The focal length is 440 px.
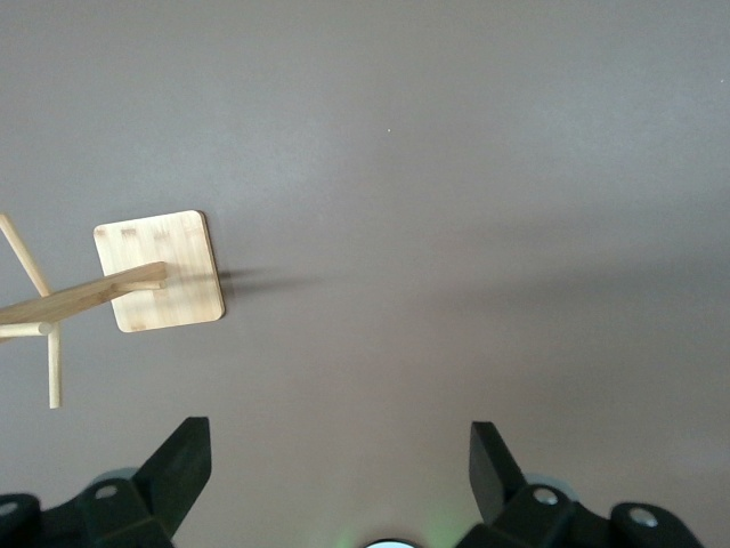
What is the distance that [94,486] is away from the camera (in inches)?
4.20

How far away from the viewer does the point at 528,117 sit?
22.96 inches

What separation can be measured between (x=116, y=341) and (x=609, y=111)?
769 millimetres

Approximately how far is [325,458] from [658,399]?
20.07 inches

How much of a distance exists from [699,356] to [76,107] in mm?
947

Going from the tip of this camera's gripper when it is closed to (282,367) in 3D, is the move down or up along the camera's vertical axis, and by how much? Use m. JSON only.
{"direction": "down", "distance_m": 0.069}

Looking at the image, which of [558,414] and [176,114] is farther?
[558,414]

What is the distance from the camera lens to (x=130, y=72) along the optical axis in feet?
1.924

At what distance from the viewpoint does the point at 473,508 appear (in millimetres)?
696

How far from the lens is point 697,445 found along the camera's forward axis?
66.4 centimetres

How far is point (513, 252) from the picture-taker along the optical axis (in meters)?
0.618

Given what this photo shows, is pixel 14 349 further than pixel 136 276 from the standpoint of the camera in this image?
Yes

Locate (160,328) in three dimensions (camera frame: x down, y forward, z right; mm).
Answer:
(73, 653, -309)

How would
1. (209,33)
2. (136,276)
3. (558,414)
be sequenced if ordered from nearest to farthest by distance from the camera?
(136,276) < (209,33) < (558,414)

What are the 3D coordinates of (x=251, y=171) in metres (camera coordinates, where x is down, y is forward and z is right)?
(-0.147, 0.607, -0.161)

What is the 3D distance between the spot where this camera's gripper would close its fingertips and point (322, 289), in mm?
476

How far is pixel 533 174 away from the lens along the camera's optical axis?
597mm

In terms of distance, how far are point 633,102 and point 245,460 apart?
75.8 centimetres

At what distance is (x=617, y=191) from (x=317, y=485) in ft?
2.035

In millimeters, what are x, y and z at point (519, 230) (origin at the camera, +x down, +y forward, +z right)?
(-68, 612, 209)

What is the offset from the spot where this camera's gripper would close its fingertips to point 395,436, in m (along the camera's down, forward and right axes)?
(0.179, 0.512, 0.051)

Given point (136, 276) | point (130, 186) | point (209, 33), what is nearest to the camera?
point (136, 276)

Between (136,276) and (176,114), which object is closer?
(136,276)

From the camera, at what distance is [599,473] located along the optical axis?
2.220 ft

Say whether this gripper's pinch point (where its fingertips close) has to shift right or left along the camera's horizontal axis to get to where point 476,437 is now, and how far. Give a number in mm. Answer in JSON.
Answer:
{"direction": "right", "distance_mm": 45}

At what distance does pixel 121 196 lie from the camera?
2.027 ft

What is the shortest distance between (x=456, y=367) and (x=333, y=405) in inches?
7.64
